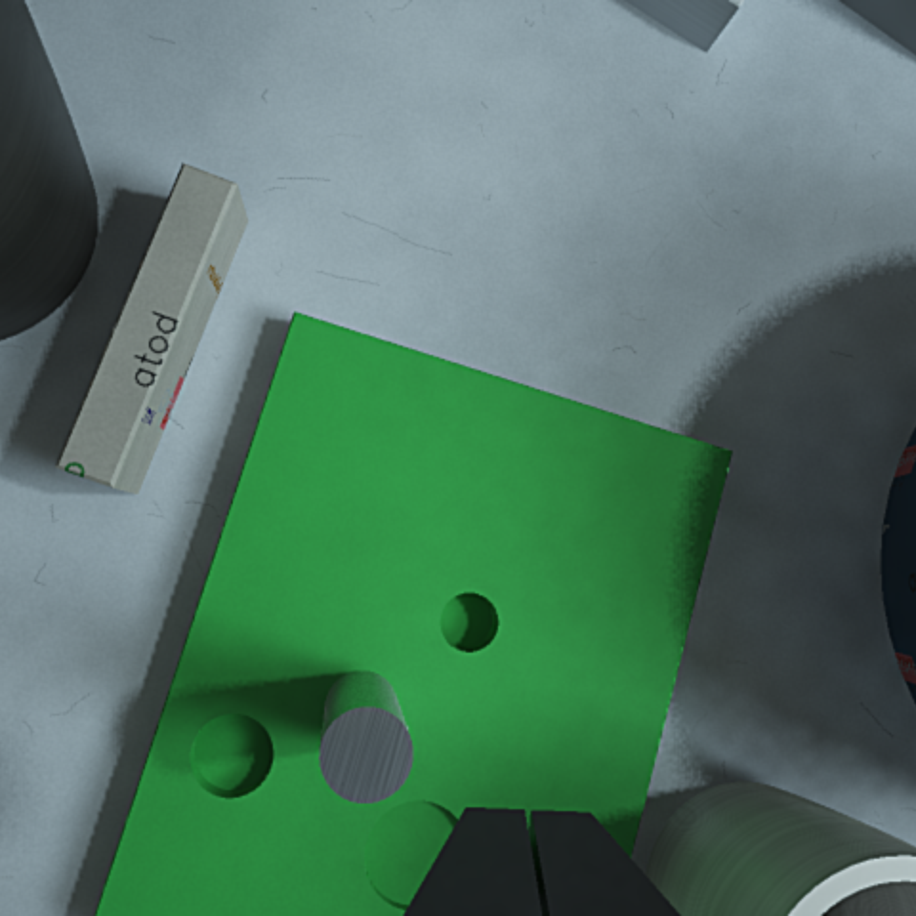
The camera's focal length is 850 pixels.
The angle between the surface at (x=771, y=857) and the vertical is 2 deg.
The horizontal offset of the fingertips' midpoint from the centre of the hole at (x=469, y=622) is 2.1 centimeters.
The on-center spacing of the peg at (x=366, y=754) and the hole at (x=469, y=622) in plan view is 3.1 centimeters.
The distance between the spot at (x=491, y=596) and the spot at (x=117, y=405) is 9.2 centimeters.
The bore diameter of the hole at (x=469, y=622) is 1.4 centimeters.
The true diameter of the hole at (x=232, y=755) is 1.8 centimeters.
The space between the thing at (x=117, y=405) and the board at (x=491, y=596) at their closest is 1.9 centimeters.
